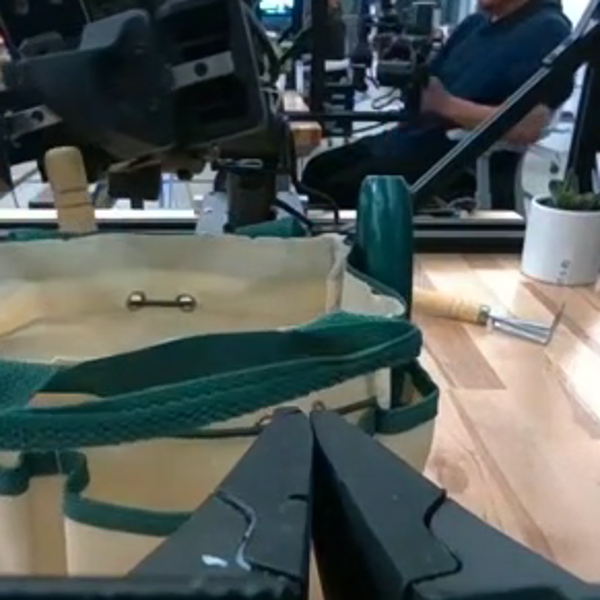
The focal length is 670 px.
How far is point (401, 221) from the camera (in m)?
0.27
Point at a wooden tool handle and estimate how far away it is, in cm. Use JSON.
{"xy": [69, 184], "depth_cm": 31.3}
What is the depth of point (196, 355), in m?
0.19
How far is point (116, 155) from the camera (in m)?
0.29
